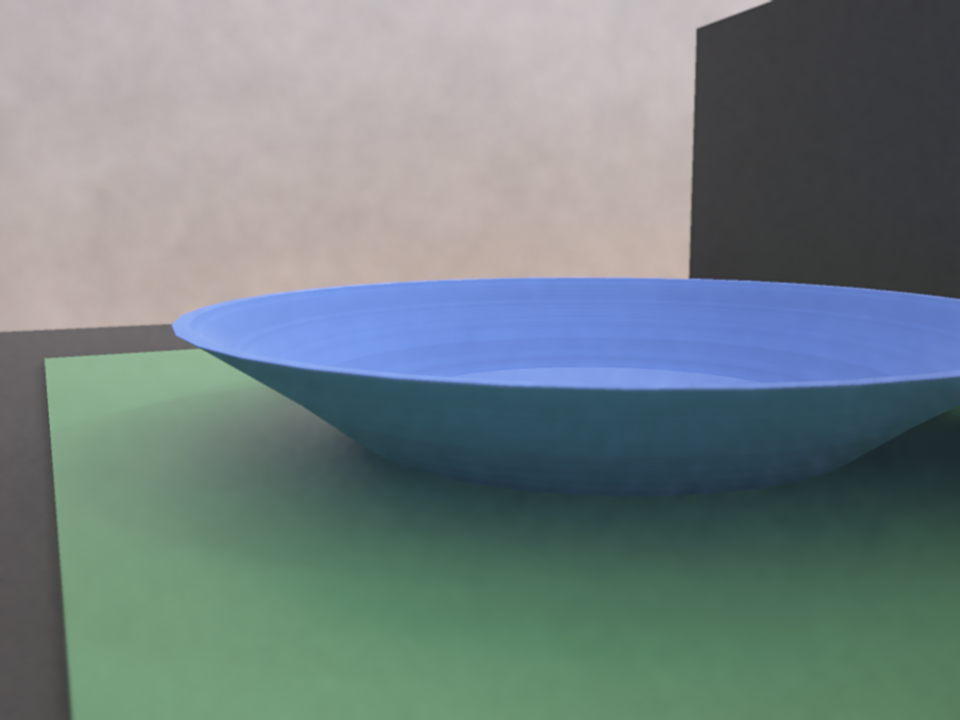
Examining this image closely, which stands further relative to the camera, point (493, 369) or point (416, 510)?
point (493, 369)

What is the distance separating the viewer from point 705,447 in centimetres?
14.5

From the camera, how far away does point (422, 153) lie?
64.7cm

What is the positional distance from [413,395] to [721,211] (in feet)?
1.01

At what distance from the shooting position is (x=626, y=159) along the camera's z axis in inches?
27.60

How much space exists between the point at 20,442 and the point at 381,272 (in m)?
0.45

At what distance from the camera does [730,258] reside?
41.3cm

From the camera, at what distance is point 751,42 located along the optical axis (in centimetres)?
38.9

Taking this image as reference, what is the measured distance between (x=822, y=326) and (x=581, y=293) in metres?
0.07

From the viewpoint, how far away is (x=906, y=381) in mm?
130

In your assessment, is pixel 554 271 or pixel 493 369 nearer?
pixel 493 369

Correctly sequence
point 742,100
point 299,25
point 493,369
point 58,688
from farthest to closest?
point 299,25, point 742,100, point 493,369, point 58,688

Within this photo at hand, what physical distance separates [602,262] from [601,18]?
0.541 ft

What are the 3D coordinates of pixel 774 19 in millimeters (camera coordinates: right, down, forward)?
(109, -126, 372)

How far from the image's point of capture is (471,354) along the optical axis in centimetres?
26.2

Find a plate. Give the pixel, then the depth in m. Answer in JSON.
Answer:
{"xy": [601, 349], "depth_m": 0.269}

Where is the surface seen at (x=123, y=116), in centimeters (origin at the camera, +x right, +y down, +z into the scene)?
(-20.6, -14.1, 57.8)

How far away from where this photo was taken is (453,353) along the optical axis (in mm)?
260
